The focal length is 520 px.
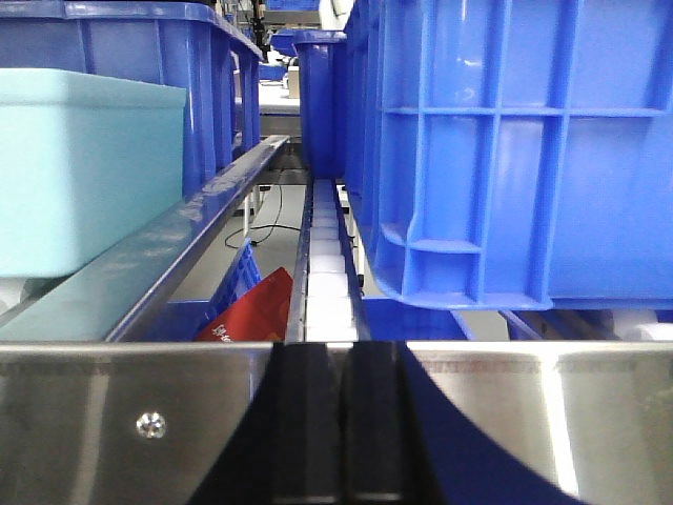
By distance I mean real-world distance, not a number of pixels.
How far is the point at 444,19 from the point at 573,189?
9.5cm

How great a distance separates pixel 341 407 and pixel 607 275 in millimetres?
205

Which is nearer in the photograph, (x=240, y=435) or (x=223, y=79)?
(x=240, y=435)

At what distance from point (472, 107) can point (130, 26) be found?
33.4 centimetres

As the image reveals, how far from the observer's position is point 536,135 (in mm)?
226

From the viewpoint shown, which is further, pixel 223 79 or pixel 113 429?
pixel 223 79

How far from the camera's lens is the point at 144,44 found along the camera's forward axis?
44.0 cm

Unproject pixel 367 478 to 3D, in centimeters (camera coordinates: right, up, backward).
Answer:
(0.5, -3.5, -7.5)

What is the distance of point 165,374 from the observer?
0.16m

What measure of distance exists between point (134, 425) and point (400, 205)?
148 millimetres

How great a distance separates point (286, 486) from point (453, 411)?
30 mm

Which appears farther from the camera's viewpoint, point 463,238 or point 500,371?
point 463,238

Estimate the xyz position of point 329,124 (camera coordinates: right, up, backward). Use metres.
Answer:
(-0.007, 0.135, -0.633)

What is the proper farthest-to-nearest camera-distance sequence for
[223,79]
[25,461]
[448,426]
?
[223,79] → [25,461] → [448,426]

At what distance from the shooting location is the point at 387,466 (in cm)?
7.7

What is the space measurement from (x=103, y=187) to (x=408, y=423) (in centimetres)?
26.0

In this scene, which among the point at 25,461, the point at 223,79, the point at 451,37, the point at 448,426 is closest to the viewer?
the point at 448,426

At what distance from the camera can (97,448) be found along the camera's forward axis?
155 millimetres

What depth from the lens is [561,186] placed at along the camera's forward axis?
231mm

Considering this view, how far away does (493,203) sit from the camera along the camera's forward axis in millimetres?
233

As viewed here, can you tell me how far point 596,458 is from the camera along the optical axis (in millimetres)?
168

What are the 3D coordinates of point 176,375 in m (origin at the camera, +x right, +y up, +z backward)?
(-0.050, -0.044, -0.164)

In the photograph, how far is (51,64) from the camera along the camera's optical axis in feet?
1.45
